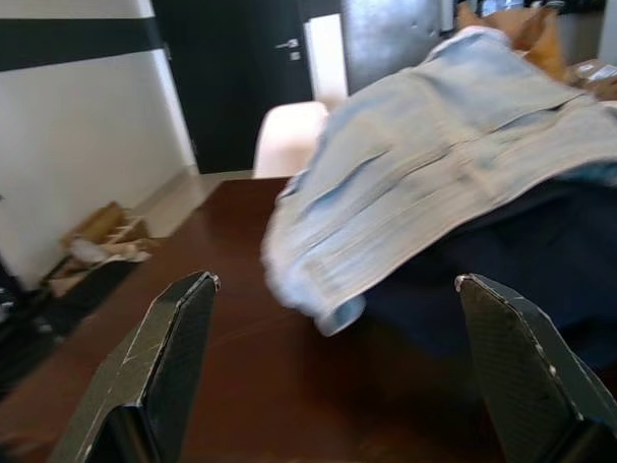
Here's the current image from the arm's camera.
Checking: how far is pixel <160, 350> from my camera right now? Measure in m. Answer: 0.076 m.
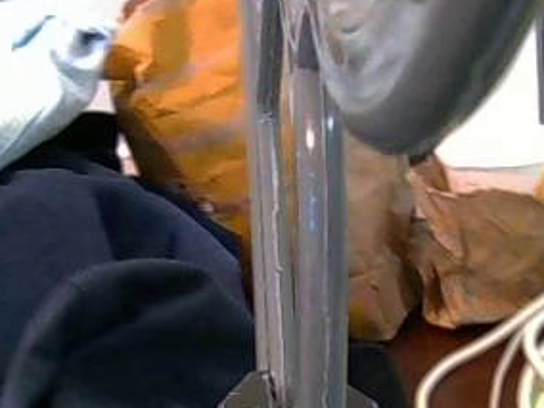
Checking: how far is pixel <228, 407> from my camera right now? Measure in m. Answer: 0.086 m.
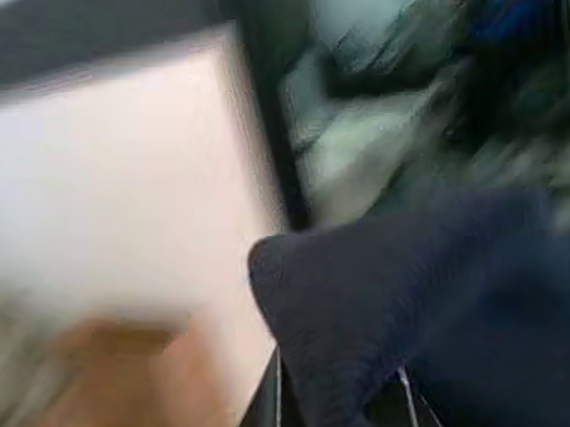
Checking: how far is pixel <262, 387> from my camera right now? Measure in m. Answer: 0.076 m.
